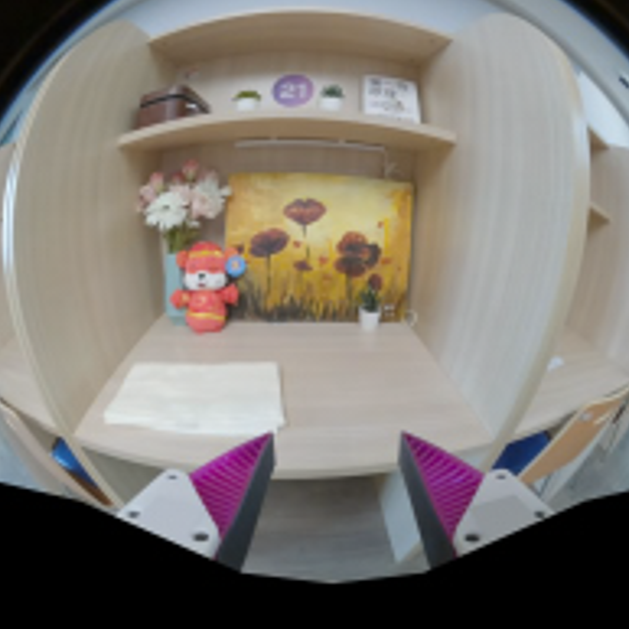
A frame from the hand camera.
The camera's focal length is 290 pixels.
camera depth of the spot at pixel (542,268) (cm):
28.5
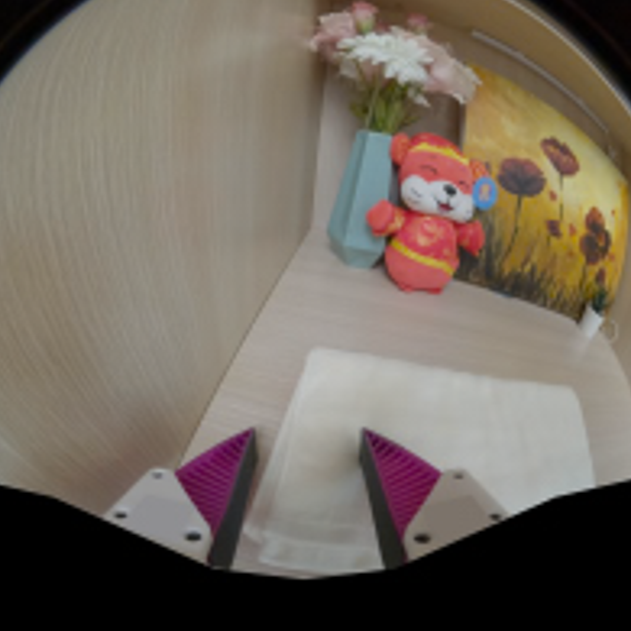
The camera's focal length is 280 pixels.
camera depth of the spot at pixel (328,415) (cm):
21.0
